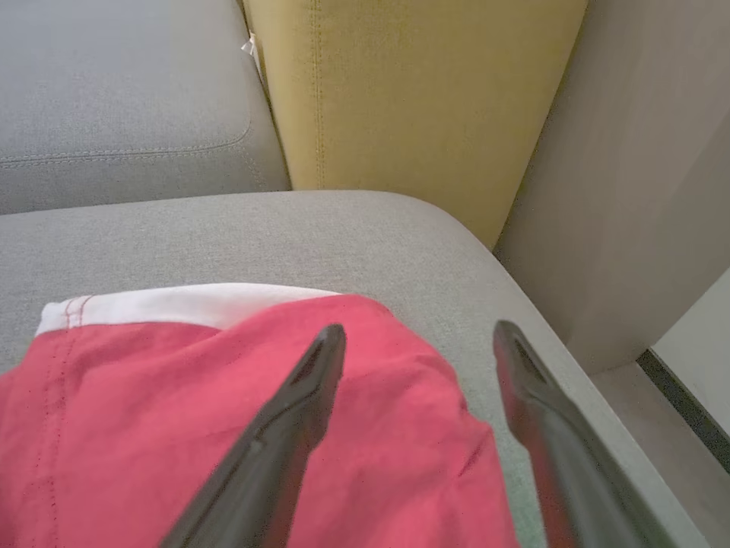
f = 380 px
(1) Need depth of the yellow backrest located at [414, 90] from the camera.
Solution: About 380 mm.
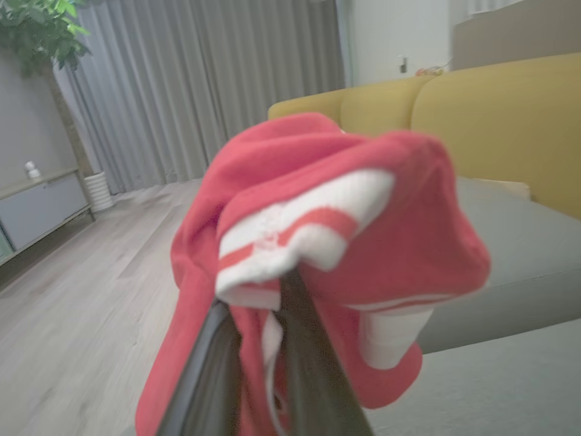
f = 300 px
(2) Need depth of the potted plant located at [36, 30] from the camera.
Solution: About 2197 mm.
